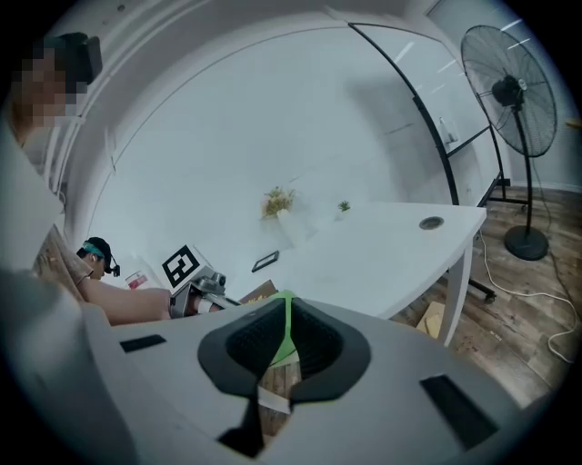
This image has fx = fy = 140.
Give the range difference of the spot at (225, 204) relative to the spot at (409, 230). Use a full sentence.
Answer: Behind the spot at (409, 230), at a greater camera distance, sits the spot at (225, 204), by 42.6 cm.
For the log: distance between the spot at (383, 163) and the spot at (225, 204)? Use a full sentence.
Answer: The straight-line distance between the spot at (383, 163) and the spot at (225, 204) is 97.5 cm.
What's the range from the camera to the spot at (289, 193)? Use a full sentence.
Answer: The spot at (289, 193) appears at a camera distance of 71.0 cm.
what is distance of the spot at (214, 117) to the camera
Use a full sentence.
Answer: Seen from the camera, the spot at (214, 117) lies at a depth of 62.5 cm.
need distance the spot at (409, 230) to the spot at (237, 138)
Use a full sentence.
Answer: From the spot at (409, 230) to the spot at (237, 138) it is 88.6 cm.
Estimate the camera's range to the spot at (237, 138). Use a full sentence.
Answer: The spot at (237, 138) has a depth from the camera of 66.0 cm.
please estimate depth for the spot at (305, 239)
Use a full sentence.
Answer: In camera coordinates, the spot at (305, 239) has a depth of 69.3 cm.
